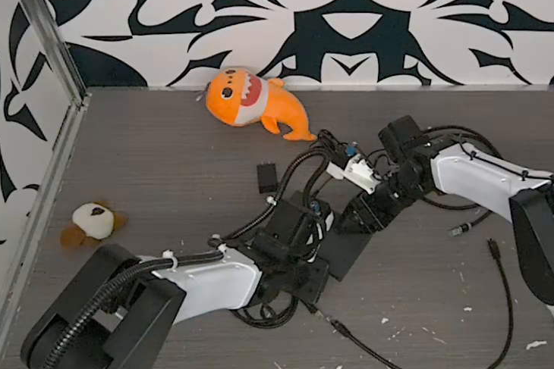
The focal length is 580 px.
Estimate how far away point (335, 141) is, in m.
1.145
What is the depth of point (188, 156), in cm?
119.6
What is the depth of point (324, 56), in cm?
123.5
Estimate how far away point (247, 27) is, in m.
1.165
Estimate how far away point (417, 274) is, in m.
0.972
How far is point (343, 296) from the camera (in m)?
0.943
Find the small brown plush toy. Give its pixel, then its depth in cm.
(93, 221), 99.7 cm
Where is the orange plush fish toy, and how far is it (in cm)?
(238, 97), 110.6 cm
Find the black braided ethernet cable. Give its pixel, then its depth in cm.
(347, 335), 89.7 cm
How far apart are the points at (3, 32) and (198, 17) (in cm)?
35.2
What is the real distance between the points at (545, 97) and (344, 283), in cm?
64.8
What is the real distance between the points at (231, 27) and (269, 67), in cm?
12.4
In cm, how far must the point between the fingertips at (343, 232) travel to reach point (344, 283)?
9.0
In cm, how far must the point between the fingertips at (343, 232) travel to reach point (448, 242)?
18.6
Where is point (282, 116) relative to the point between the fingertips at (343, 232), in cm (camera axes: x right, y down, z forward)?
-11.7, -21.3, 14.0
